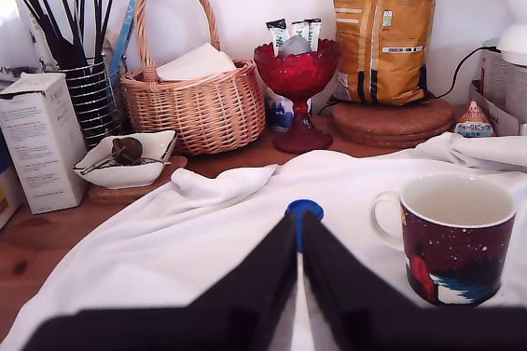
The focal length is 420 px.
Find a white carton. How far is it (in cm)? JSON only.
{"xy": [36, 142], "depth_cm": 50.6}
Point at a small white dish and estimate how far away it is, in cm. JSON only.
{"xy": [128, 158], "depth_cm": 55.4}
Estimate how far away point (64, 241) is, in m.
0.476
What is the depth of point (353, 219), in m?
0.431
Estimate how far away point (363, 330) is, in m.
0.060
